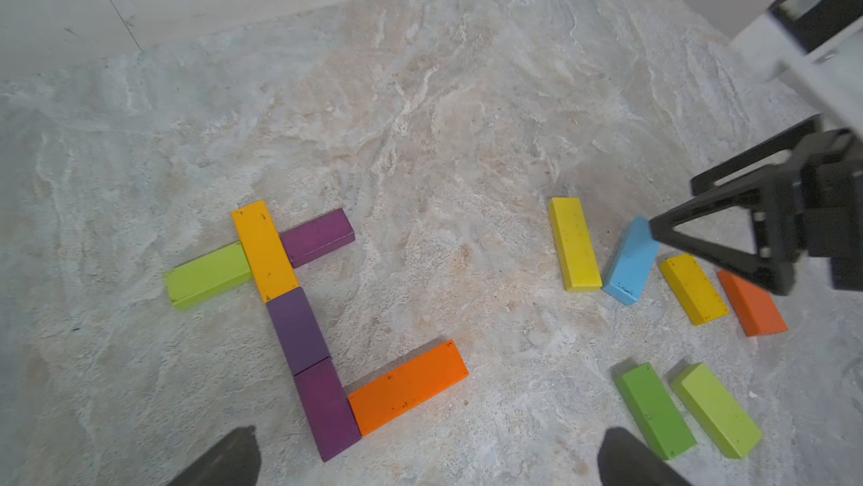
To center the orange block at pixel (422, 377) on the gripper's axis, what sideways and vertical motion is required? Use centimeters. left: 0.7 cm, then down: 11.9 cm
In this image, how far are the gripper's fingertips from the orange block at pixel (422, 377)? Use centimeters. 17.7 cm
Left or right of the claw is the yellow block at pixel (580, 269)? right
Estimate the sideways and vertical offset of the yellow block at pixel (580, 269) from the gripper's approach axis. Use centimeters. right: 13.1 cm, then down: 8.0 cm
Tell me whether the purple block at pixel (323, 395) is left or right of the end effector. left
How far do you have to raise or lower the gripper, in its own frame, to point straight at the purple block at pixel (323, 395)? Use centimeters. down: 12.1 cm
